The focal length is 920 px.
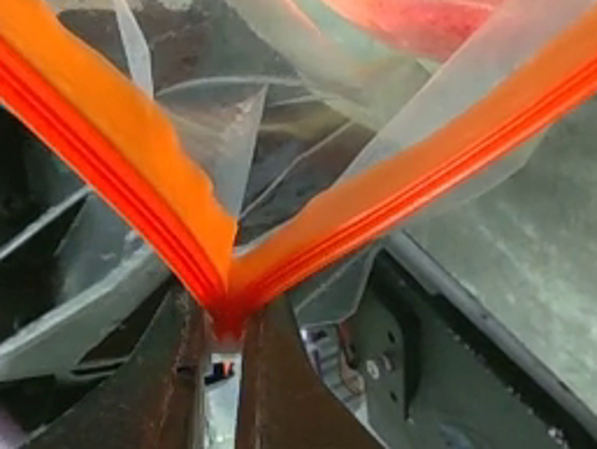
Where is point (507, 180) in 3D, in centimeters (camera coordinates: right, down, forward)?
(7.2, -1.5, 31.8)

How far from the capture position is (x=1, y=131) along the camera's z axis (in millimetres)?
217

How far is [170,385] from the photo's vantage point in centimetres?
10.0

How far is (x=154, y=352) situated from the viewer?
0.111 m

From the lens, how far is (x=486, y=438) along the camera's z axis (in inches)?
15.66

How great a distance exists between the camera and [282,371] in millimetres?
104

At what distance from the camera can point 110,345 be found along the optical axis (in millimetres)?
204

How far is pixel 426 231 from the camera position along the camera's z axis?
390 mm

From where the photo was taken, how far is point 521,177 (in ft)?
1.016

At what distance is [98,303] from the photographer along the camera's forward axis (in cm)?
17.7
